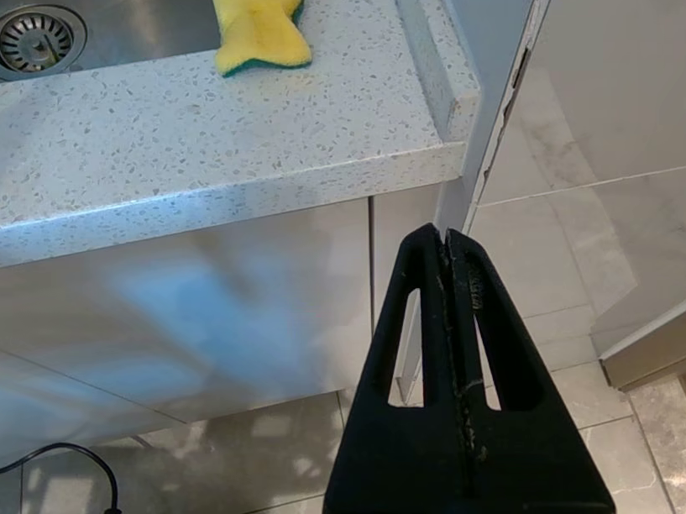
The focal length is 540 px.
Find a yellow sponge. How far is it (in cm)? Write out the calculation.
Pixel: (259, 14)
Endpoints: (216, 19), (298, 13)
Span in pixels = sqrt((298 - 216)^2 + (19 - 13)^2) = 82 px
Actual span ≈ 4.9 cm
Depth = focal length * actual span / span in pixels = 540 * 4.9 / 82 = 32.3 cm
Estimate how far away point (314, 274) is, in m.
0.493
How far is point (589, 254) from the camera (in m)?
0.497
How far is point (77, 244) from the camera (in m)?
0.297
